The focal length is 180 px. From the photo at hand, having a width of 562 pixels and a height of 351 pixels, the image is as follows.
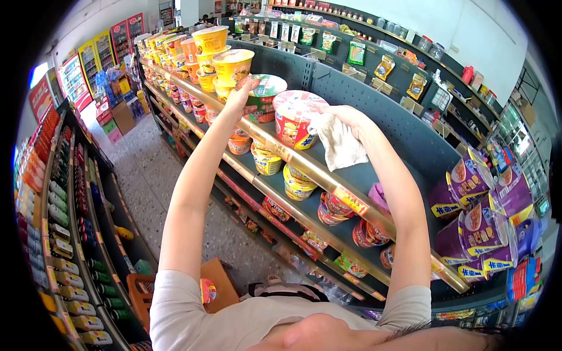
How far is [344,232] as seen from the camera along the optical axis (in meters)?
0.647

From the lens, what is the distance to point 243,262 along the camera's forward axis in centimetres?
131.6

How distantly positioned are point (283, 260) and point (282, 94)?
120.8 centimetres

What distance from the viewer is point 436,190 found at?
1.358ft

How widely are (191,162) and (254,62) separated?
668mm

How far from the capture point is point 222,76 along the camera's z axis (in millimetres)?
479

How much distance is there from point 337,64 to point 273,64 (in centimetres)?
141.0

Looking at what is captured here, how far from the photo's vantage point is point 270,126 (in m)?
0.506

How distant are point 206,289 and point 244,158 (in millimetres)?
670

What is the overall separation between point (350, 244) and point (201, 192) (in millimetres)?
584

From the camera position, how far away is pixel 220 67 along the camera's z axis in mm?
452

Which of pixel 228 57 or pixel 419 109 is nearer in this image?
pixel 228 57

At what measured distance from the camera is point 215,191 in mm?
1596

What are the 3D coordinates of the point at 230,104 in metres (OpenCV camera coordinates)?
(-0.131, -0.165, 0.362)

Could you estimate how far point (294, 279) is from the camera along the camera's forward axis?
51.78 inches

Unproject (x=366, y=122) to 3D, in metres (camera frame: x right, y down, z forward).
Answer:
(0.157, -0.114, 0.329)

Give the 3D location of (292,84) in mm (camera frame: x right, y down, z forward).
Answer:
(11, -383, 667)

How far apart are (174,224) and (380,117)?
605mm

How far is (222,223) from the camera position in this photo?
148.7 centimetres
